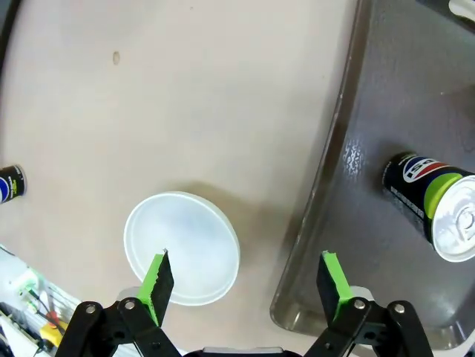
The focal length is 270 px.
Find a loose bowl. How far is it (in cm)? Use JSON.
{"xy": [182, 249], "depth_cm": 28.4}
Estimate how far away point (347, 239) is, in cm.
24.5
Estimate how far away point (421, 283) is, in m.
0.240
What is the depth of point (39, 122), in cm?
29.0
